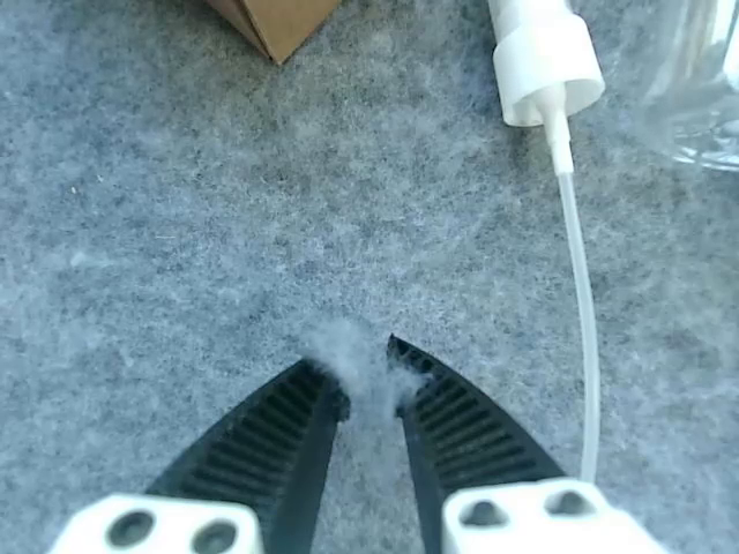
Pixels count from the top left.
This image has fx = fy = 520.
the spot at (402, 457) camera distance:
0.131 m
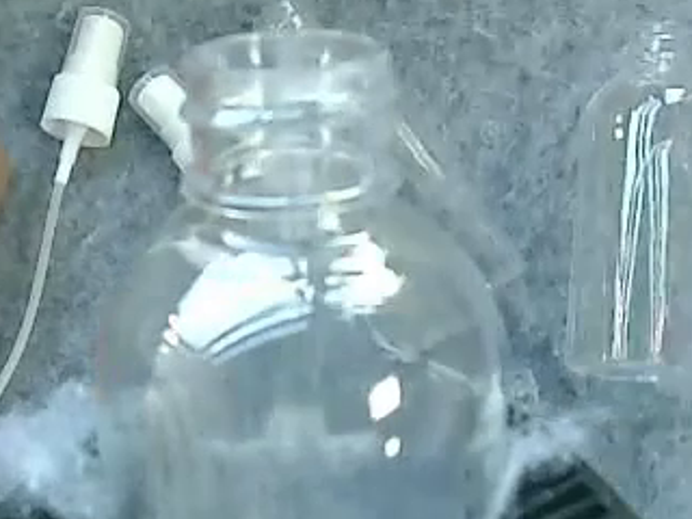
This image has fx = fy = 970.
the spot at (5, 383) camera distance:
0.307 m
